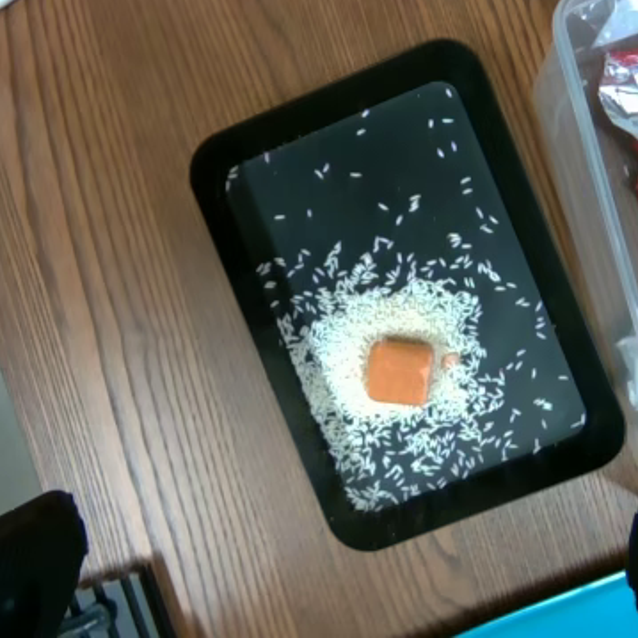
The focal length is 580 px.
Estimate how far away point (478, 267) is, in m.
0.37
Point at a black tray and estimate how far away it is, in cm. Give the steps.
Position in the image: (439, 61)
Edges: (322, 89), (489, 506)
Apparent span = sqrt((489 - 322)^2 + (506 - 89)^2) = 449 px
Actual span ≈ 29.0 cm
Depth = focal length * actual span / apparent span = 580 * 29.0 / 449 = 37.5 cm
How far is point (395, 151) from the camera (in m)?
0.38
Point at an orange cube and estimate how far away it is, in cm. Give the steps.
Position in the image: (400, 359)
Edges: (369, 368), (431, 375)
Apparent span = sqrt((431 - 369)^2 + (375 - 368)^2) = 62 px
Actual span ≈ 3.8 cm
Depth = focal length * actual span / apparent span = 580 * 3.8 / 62 = 35.5 cm
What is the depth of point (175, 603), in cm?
40.1
